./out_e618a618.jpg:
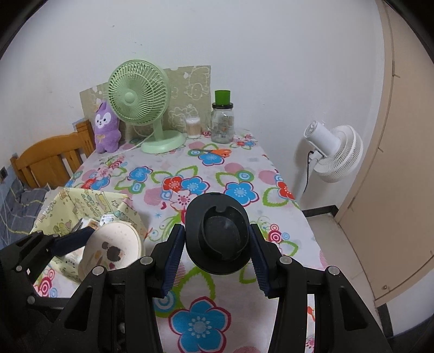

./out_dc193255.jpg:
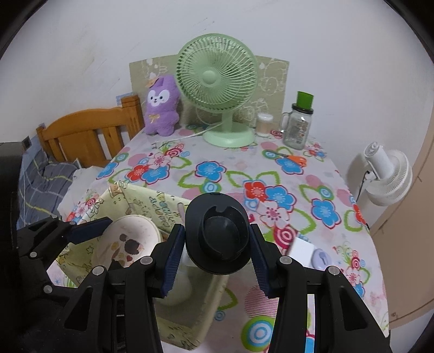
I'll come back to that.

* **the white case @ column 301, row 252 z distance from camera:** 22.0 centimetres
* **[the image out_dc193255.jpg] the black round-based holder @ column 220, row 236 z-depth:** 11.3 centimetres
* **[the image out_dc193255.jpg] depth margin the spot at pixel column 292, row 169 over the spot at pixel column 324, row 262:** 19.6 centimetres
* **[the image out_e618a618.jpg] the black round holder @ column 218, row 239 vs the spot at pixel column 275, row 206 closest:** the black round holder @ column 218, row 239
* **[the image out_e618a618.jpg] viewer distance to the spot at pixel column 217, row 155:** 51.4 centimetres
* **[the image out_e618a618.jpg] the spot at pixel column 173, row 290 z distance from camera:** 21.1 centimetres
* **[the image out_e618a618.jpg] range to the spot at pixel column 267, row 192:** 38.1 centimetres
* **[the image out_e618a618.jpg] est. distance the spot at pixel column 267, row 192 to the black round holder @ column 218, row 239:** 29.7 centimetres
